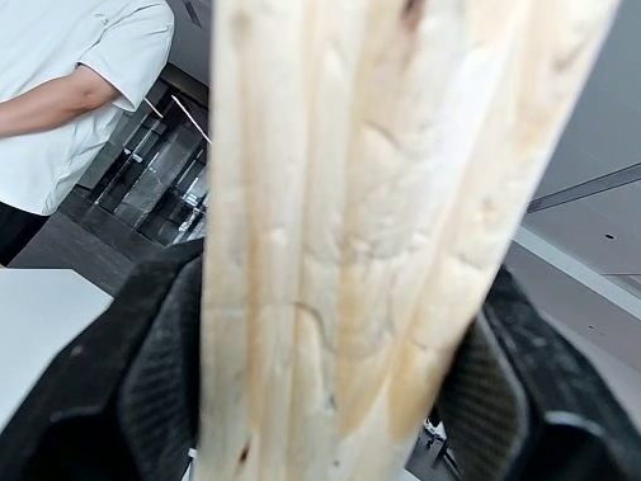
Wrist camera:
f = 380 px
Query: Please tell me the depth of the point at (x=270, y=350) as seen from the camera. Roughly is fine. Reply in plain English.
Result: 6 centimetres.
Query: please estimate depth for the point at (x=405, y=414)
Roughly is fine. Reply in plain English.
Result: The depth is 7 centimetres.
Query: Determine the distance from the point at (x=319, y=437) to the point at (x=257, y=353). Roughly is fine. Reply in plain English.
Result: approx 2 centimetres
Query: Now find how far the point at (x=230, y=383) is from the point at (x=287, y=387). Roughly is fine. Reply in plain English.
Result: I get 1 centimetre.
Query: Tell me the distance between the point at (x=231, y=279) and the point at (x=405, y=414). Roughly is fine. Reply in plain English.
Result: Around 4 centimetres, point to point.
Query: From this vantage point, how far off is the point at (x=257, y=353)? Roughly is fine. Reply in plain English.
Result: About 6 centimetres.
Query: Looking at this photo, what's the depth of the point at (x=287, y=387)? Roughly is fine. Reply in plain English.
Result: The point at (x=287, y=387) sits about 6 centimetres away.
